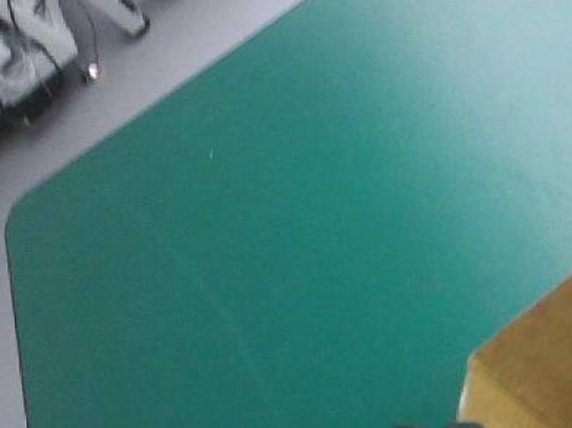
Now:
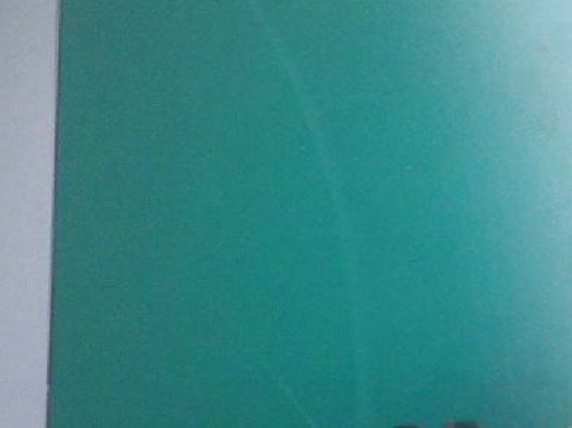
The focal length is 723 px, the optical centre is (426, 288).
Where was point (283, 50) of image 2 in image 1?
[197, 287]
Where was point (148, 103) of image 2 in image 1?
[94, 367]
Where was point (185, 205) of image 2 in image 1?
out of view
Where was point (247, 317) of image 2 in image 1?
out of view
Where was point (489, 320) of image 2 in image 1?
out of view
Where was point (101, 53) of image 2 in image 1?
[48, 333]
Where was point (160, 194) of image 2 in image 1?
out of view
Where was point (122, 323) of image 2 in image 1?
out of view
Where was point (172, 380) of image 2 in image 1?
out of view
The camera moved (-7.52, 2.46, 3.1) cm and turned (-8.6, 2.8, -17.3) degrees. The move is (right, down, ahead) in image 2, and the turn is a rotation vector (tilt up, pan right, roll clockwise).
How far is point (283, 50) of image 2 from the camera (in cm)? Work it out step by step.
In image 1: (197, 287)
Lens distortion: small
With the camera's turn undone = (197, 287) rotated by (8.6, -2.8, 17.3) degrees = (181, 102)
Shift in x = 181 - 283 = -102 px
Pixels from centre = 181 - 426 = -245 px
Depth = (focal length · move right - pixels from centre · move ahead) / shift = (723 · (-7.52) - (-245) · 3.1) / (-102) = (-5436.96 - (-759.5)) / (-102) = -4677.46 / (-102) = 45.9 cm
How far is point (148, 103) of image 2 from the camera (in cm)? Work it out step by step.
In image 1: (94, 367)
Lens distortion: small
With the camera's turn undone = (94, 367) rotated by (8.6, -2.8, 17.3) degrees = (56, 150)
Shift in x = 56 - 148 = -92 px
Pixels from centre = 56 - 426 = -370 px
Depth = (focal length · move right - pixels from centre · move ahead) / shift = (723 · (-7.52) - (-370) · 3.1) / (-92) = (-5436.96 - (-1147)) / (-92) = -4289.96 / (-92) = 46.6 cm
